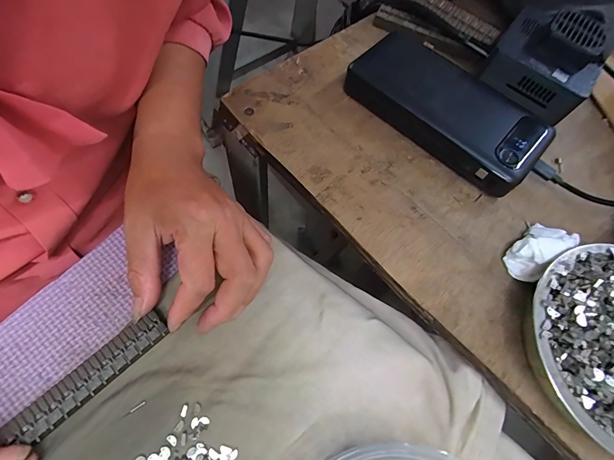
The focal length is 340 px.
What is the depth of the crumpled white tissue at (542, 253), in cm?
22.2
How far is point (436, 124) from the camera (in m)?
0.252
